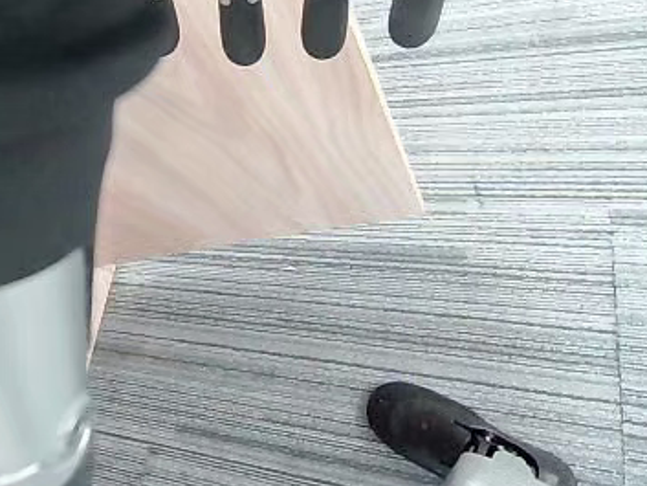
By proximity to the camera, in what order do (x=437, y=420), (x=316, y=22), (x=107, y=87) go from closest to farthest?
(x=107, y=87) → (x=316, y=22) → (x=437, y=420)

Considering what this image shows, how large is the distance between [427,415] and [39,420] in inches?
20.25

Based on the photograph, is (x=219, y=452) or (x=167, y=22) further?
(x=219, y=452)

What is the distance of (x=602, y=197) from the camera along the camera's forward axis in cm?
59.3

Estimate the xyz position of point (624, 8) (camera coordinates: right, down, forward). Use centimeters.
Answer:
(28.8, -23.2, 62.8)

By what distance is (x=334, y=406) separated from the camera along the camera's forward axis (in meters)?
0.599

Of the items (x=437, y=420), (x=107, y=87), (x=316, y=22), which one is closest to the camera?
(x=107, y=87)

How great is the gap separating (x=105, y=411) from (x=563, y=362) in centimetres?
47.1

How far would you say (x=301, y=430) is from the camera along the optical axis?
602 mm

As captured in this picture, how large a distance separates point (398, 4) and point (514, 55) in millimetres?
502

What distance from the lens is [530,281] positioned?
59.0 cm

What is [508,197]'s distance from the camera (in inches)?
23.82

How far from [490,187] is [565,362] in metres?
0.169

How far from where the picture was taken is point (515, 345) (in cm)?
58.4

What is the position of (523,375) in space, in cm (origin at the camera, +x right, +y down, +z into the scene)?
(17.4, 11.7, 58.0)

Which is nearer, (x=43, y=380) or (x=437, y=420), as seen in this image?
(x=43, y=380)

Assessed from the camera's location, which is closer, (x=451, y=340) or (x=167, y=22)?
(x=167, y=22)

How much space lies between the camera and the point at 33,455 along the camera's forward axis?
6.2 cm

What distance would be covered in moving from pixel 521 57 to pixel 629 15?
0.336ft

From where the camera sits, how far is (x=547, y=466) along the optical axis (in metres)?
0.528

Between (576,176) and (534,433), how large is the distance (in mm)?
237

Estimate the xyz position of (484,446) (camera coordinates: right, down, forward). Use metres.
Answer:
(0.122, 0.160, 0.506)

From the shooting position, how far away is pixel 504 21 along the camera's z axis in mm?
643
